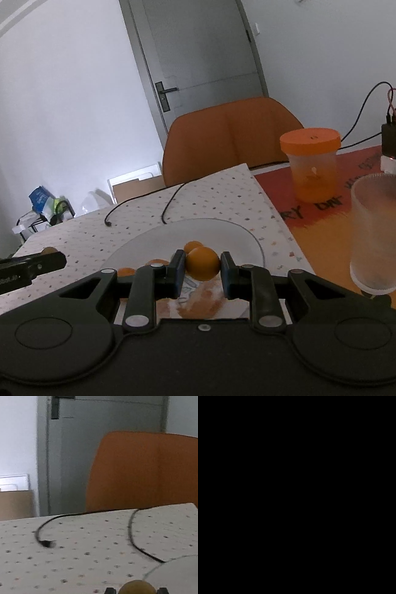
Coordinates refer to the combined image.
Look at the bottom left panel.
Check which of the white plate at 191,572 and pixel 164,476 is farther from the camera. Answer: pixel 164,476
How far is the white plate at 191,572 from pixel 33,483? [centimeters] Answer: 149.4
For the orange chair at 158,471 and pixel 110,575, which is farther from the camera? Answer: orange chair at 158,471
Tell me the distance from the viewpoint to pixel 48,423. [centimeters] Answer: 154.9
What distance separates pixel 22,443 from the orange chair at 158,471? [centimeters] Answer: 109.6
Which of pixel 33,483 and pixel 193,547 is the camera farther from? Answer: pixel 33,483
